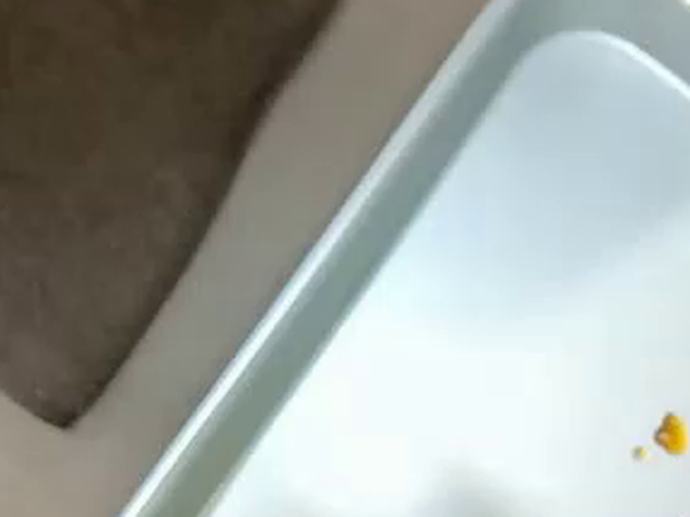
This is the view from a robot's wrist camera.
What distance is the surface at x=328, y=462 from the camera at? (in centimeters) 24.0
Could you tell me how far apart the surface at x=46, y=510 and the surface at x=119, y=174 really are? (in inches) 3.9
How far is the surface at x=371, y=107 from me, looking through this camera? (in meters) 0.263
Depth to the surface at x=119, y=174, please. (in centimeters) 24.5
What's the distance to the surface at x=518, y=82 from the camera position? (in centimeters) 26.9
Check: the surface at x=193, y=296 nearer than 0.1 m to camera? No
